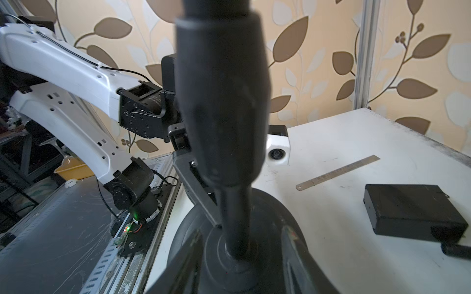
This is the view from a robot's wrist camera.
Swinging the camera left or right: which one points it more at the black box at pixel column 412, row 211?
right

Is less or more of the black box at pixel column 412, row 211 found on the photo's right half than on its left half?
more

